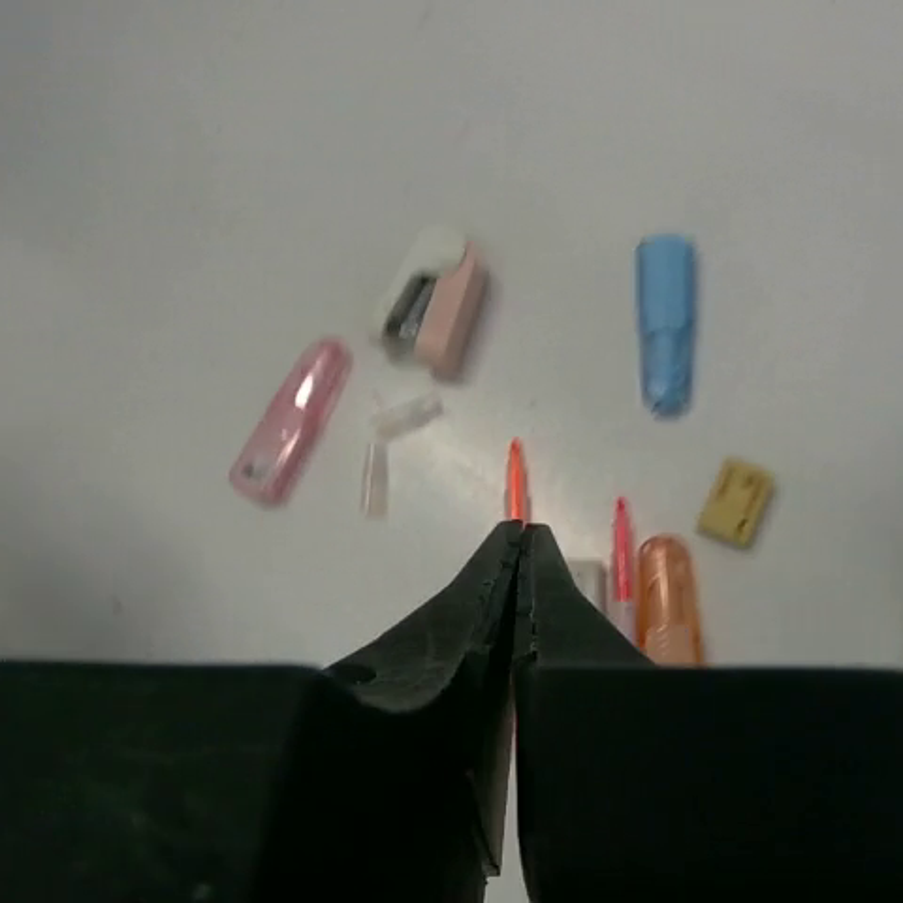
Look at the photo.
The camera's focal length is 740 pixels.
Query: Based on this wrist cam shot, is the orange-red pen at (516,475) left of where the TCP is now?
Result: Yes.
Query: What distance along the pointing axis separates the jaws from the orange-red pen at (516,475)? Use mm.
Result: Along the gripper's pointing direction, the orange-red pen at (516,475) lies ahead of the fingertips by 123 mm.
